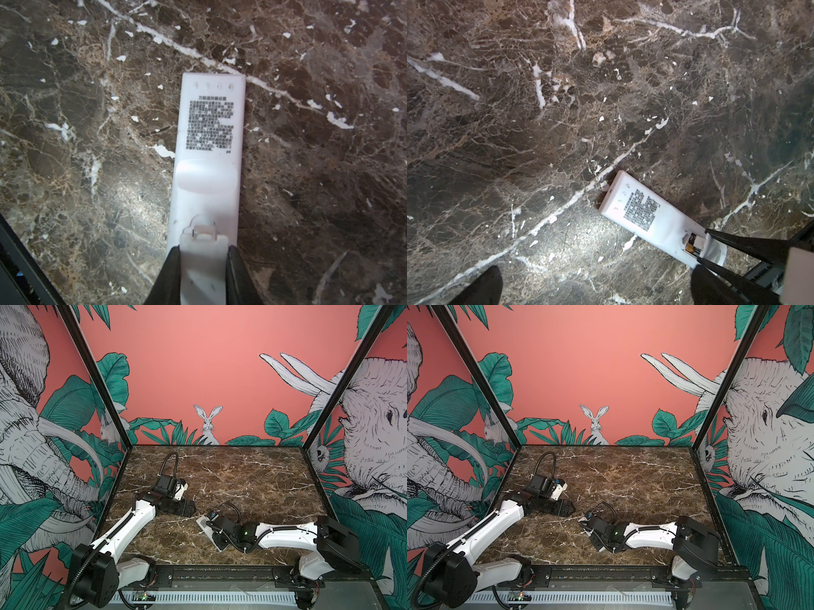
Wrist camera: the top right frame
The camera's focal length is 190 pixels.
### Along the gripper's pointing direction, would the batteries at (692, 248) lie beyond a 2 inches advance? (yes/no)
yes

### Where does the batteries at (692, 248) sit, left or right, with respect to the gripper?
right

